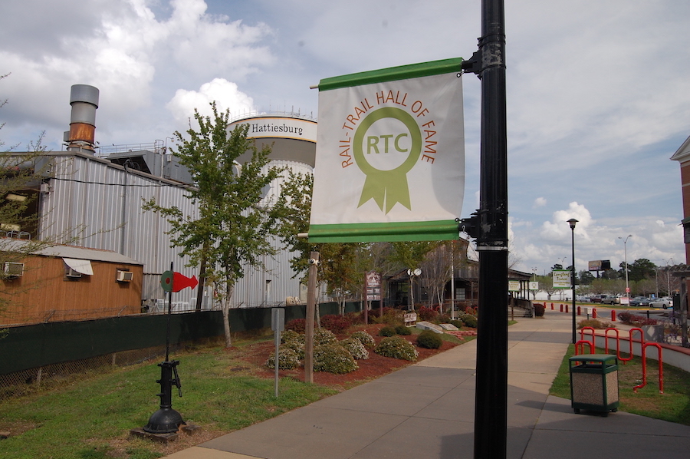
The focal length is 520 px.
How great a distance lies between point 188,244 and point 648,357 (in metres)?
15.2

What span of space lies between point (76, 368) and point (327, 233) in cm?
1181

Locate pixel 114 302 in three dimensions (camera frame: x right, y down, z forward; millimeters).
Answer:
(-7734, 2432, 17594)

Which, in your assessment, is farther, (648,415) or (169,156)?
(169,156)

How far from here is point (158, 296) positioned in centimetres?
2492

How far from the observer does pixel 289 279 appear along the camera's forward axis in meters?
36.7

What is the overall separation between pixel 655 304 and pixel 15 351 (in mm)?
72076

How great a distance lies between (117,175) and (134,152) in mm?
12551

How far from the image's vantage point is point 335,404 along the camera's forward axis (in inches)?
396

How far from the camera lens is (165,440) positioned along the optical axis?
724 centimetres

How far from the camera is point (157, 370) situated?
13.8m

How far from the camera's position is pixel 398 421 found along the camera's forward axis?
878 centimetres

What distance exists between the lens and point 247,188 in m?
19.0

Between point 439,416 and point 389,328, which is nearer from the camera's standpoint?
point 439,416

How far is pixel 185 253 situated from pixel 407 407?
10863mm

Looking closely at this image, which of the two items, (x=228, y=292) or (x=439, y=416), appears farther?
(x=228, y=292)

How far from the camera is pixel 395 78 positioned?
400 centimetres

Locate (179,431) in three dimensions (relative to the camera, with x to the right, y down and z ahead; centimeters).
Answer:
(-244, 298, 773)

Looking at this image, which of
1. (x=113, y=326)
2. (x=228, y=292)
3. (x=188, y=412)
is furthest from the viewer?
(x=228, y=292)

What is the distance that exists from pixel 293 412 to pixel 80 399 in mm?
4499

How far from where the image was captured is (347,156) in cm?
411

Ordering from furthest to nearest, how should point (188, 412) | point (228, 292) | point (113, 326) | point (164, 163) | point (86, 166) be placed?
point (164, 163), point (86, 166), point (228, 292), point (113, 326), point (188, 412)

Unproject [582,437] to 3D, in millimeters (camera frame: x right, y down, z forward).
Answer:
(3468, 3042, 7660)
